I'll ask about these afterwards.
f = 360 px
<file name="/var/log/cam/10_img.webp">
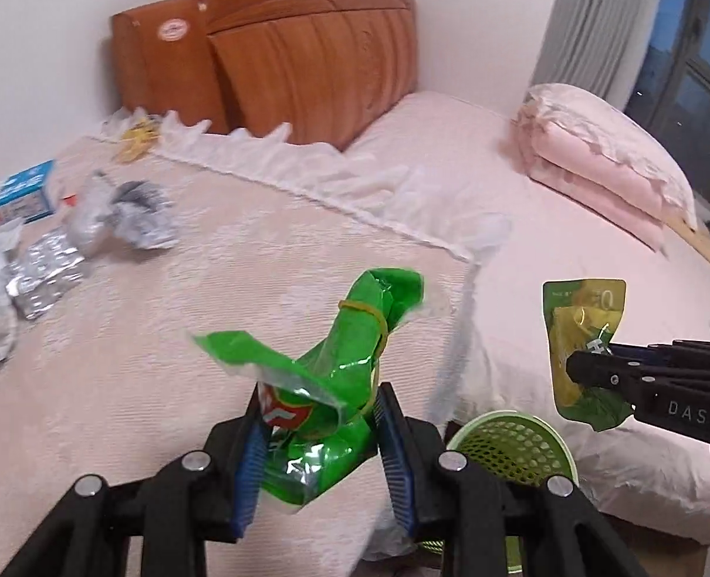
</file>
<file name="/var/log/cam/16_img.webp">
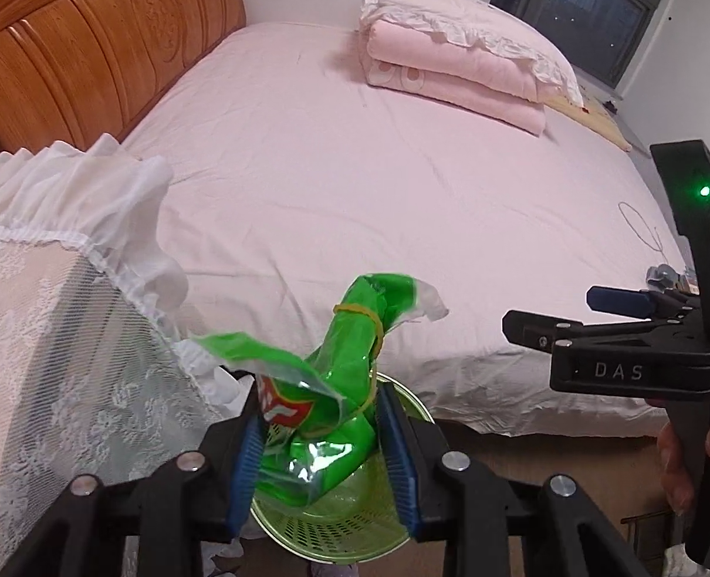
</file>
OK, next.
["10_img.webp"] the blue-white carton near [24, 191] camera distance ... 26.0 cm
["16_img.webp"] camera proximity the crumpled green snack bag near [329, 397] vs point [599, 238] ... the crumpled green snack bag near [329, 397]
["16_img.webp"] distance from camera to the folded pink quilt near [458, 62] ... 88.5 cm
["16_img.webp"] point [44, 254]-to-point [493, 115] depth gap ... 87.2 cm
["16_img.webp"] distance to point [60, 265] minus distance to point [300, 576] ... -53.0 cm
